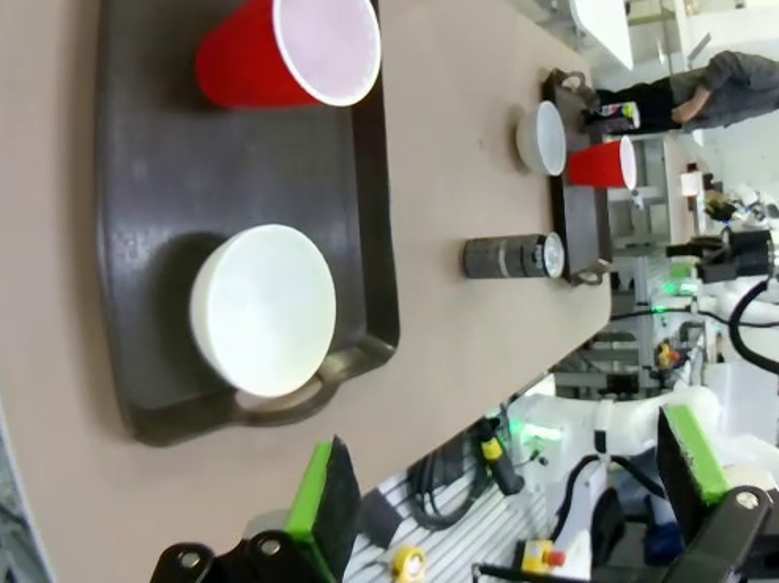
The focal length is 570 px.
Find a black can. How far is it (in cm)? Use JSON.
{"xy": [513, 257], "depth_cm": 66.1}
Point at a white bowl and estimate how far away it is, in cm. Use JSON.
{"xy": [265, 308], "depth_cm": 37.4}
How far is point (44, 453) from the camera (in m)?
0.254
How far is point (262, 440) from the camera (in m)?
0.427
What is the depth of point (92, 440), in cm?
28.7
